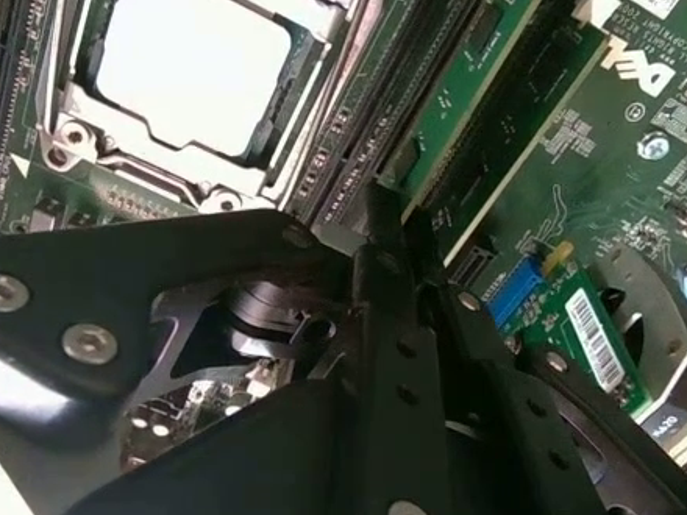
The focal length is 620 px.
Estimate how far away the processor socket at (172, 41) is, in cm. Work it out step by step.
True span ~ 7.7 cm
Opposite edges: (59, 23), (352, 70)
Span in pixels = sqrt((352 - 59)**2 + (70 - 23)**2) = 297 px
Depth = focal length * true span / span in pixels = 620 * 7.7 / 297 = 16.1 cm
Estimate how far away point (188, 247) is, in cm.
10.1
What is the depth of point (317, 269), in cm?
12.2
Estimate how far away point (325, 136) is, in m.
0.173
